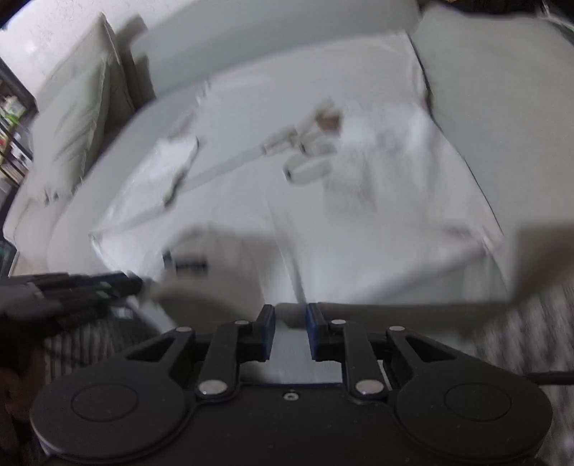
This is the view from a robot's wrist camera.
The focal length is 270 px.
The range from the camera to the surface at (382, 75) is 29.8 centimeters.
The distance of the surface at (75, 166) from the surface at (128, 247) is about 58.8 centimeters.
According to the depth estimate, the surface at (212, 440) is 4.0 centimeters from the camera.
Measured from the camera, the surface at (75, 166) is 56.8 centimeters away.
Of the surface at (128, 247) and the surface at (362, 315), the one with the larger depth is the surface at (128, 247).
